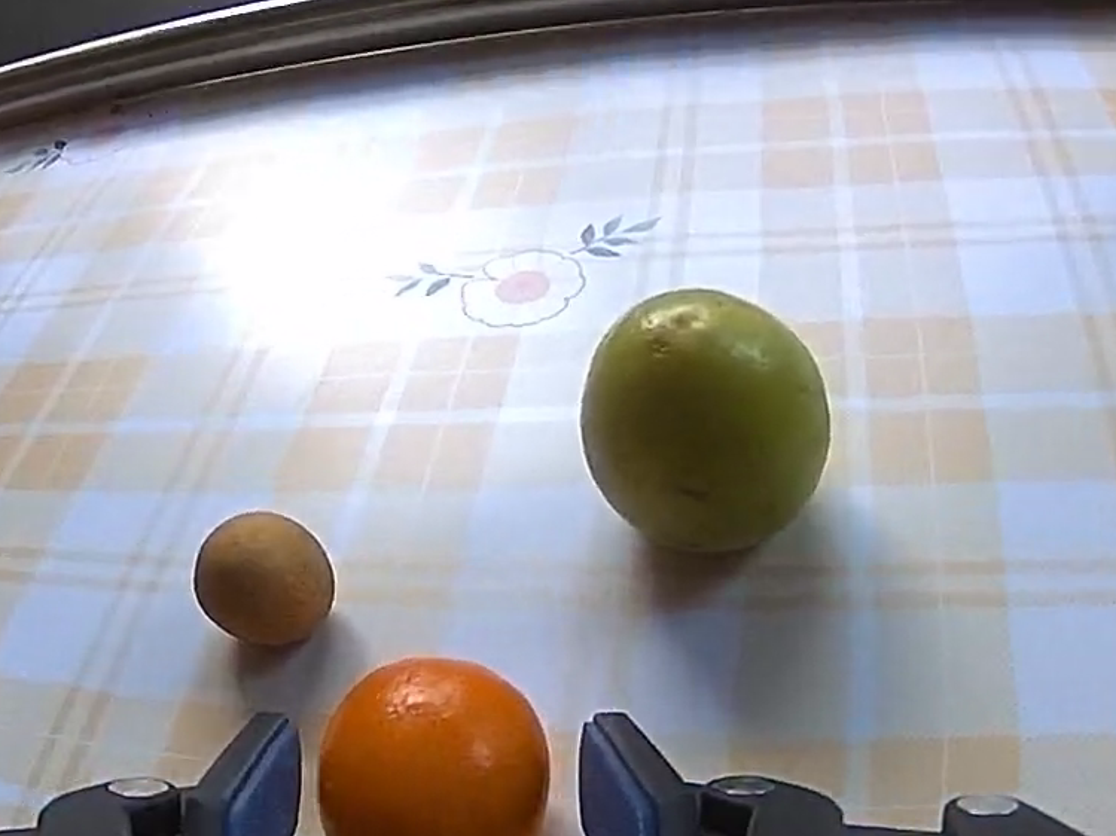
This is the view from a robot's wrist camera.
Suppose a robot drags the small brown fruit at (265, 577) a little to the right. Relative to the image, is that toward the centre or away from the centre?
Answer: toward the centre
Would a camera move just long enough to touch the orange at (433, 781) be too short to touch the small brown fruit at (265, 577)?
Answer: yes
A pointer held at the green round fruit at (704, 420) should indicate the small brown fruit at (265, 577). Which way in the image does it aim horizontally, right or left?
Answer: left
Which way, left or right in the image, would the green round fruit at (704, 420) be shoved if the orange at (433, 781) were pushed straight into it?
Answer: right
